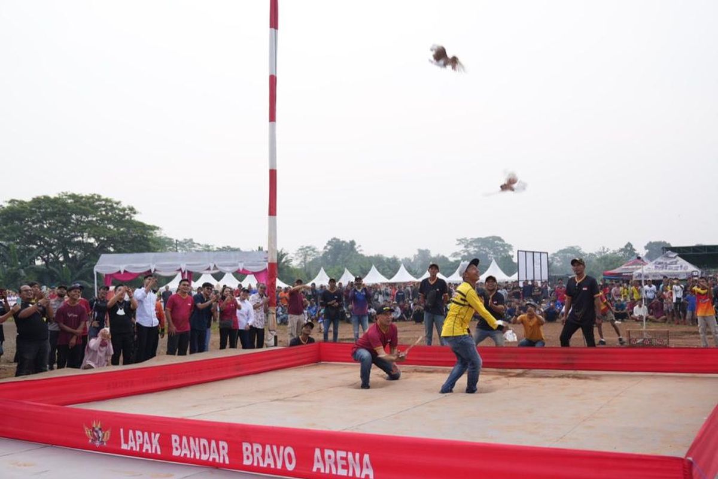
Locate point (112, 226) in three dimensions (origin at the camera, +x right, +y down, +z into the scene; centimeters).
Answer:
(-2151, -117, 5981)

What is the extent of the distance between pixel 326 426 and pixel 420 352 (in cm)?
553

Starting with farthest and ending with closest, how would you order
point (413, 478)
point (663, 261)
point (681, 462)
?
point (663, 261)
point (413, 478)
point (681, 462)

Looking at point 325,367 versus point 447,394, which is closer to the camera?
point 447,394

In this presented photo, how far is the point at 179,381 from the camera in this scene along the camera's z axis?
10.7 meters

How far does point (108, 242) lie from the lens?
58.6 metres

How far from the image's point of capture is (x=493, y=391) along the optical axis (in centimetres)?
943

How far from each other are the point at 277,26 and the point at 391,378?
8.49m

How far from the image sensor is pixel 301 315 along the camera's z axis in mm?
15820

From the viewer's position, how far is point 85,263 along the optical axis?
188 ft

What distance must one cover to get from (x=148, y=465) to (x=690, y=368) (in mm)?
8186

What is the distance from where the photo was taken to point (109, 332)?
11.9 meters

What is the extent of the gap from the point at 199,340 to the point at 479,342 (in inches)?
224

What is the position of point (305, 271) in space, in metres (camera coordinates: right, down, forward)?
(-5.71, 3.42, 73.25)

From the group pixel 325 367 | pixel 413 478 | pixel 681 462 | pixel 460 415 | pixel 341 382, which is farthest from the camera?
pixel 325 367

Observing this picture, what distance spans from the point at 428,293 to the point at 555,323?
14309mm

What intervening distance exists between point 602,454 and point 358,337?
11.3 metres

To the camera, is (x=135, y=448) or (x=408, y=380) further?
(x=408, y=380)

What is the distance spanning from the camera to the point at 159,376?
1042cm

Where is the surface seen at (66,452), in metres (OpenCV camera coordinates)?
(-2.89, 2.11, 6.78)

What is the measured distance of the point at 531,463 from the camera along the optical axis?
457cm

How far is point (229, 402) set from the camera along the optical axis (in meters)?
9.26

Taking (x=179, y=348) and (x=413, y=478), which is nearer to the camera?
(x=413, y=478)
